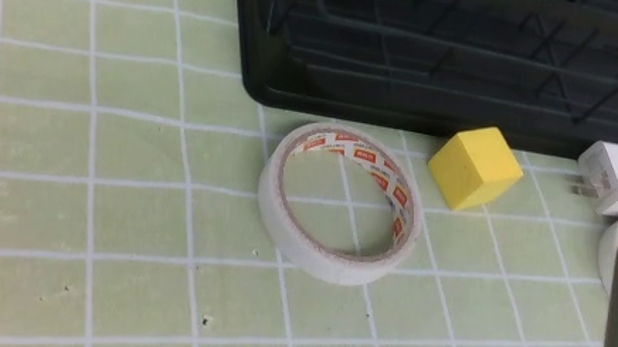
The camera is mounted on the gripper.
How wide do my fingers need to spread to hold the yellow cube at pixel <474, 167> in inches? No need to be exact.

2 inches

Using depth, how far is the yellow cube at pixel <474, 167> from the rack at pixel <571, 54> in inches? No need to be exact.

7 inches

Determine whether the yellow cube at pixel <474, 167> or the rack is closer to the camera.

the yellow cube

